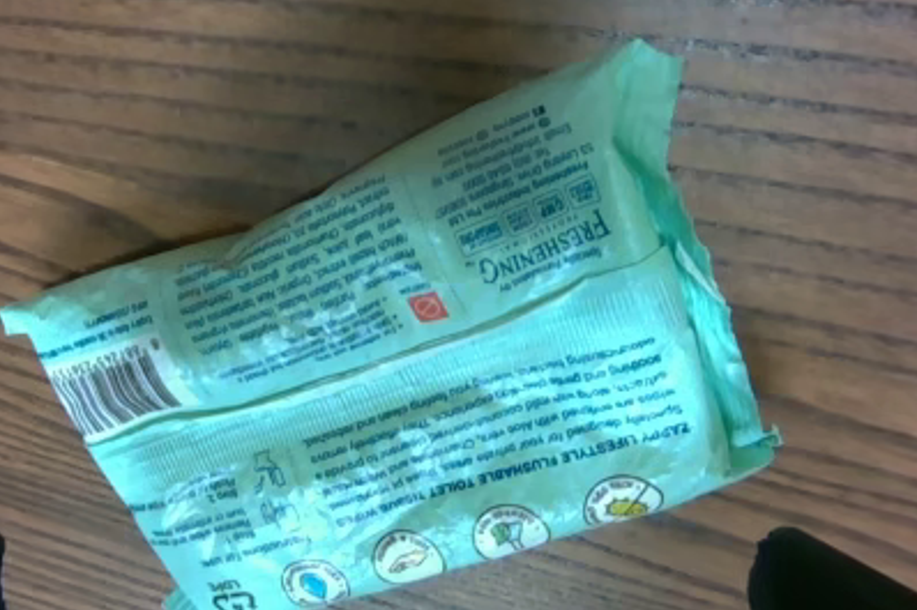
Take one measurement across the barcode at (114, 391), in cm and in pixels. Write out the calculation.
Real span: about 1.3 cm
Edges: (102, 354), (125, 422)
Apparent span = sqrt((125 - 102)^2 + (422 - 354)^2) = 72 px
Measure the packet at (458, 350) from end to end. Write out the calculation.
Real span: about 11.1 cm
Edges: (115, 488), (705, 252)
Apparent span = sqrt((705 - 115)^2 + (488 - 252)^2) = 635 px
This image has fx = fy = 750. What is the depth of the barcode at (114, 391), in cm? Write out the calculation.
Distance from the camera = focal length * real span / apparent span = 750 * 1.3 / 72 = 13.5 cm
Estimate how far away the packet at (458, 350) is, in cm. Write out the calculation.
Distance from the camera = focal length * real span / apparent span = 750 * 11.1 / 635 = 13.1 cm
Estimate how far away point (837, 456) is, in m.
0.140
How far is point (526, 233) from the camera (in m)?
0.110
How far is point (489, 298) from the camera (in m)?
0.115
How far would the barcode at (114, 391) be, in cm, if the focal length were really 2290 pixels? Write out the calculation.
Distance from the camera = focal length * real span / apparent span = 2290 * 1.3 / 72 = 41.3 cm
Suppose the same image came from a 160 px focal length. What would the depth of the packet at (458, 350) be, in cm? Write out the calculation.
Distance from the camera = focal length * real span / apparent span = 160 * 11.1 / 635 = 2.8 cm
